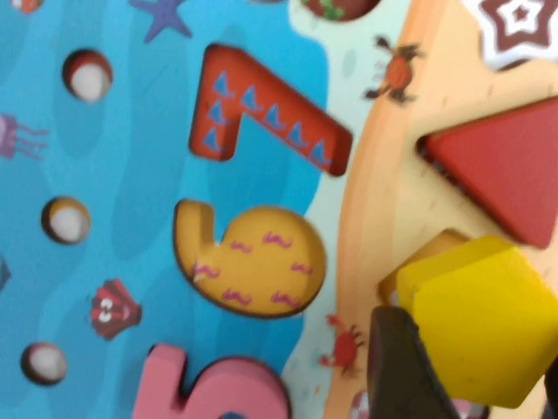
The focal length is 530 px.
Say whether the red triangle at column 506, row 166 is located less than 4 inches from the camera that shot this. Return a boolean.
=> False
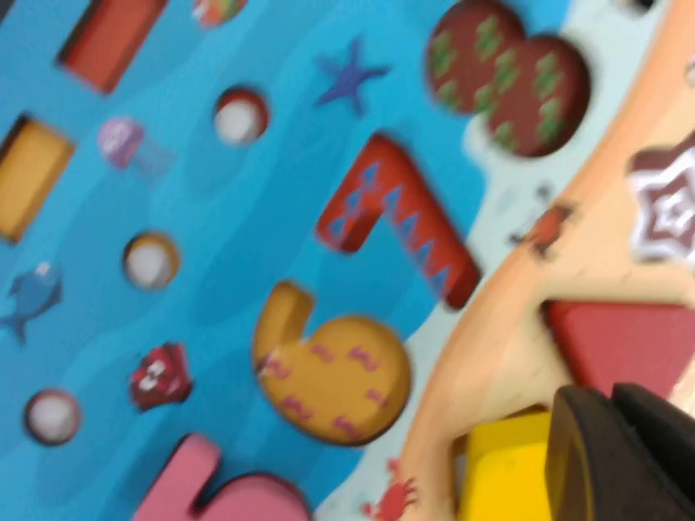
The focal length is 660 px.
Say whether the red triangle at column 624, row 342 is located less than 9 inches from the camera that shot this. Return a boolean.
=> True
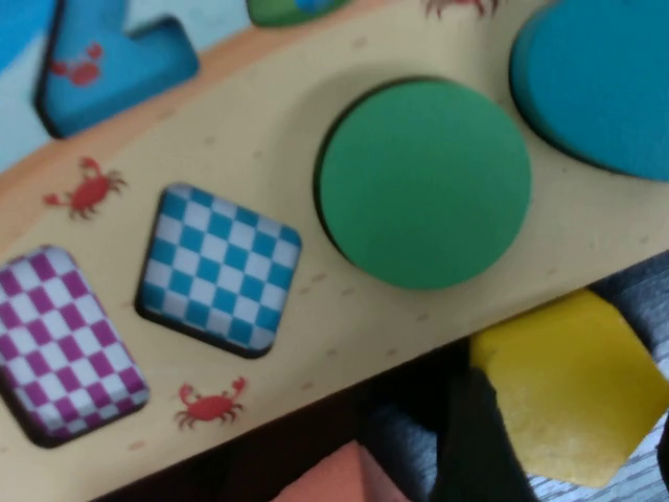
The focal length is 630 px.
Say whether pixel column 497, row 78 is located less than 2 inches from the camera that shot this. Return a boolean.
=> False
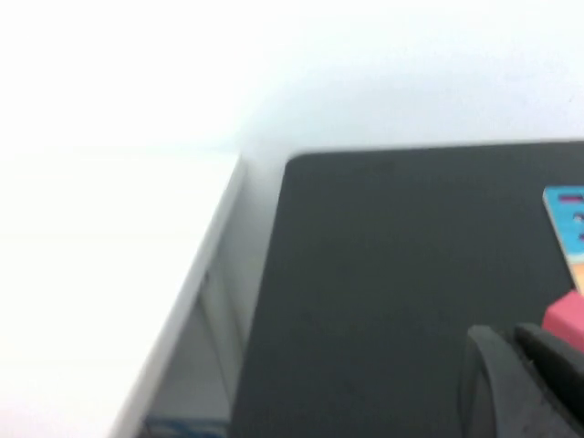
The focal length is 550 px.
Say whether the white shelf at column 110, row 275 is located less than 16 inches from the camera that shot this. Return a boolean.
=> False
